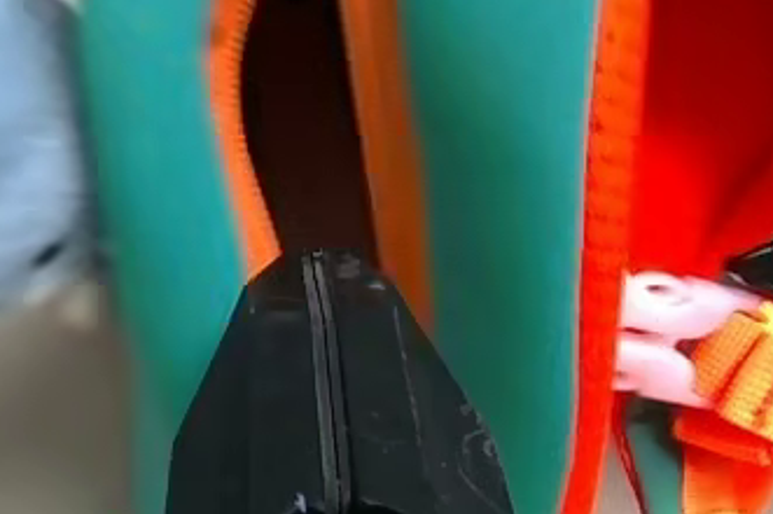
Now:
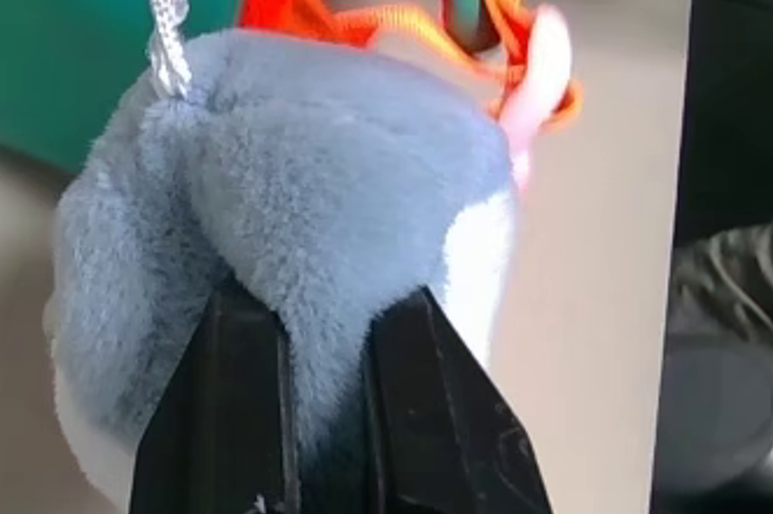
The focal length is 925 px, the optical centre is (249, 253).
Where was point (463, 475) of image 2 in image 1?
on the gripper
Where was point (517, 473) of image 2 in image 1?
on the gripper
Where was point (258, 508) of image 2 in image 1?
on the gripper
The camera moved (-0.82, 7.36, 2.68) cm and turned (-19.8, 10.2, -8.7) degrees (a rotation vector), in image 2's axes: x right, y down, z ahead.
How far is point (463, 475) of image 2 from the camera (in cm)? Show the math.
In image 1: it moves with the camera, so can't triangulate
Estimated depth ≈ 8.5 cm
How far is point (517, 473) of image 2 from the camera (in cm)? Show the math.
In image 1: it moves with the camera, so can't triangulate
Estimated depth ≈ 8.7 cm
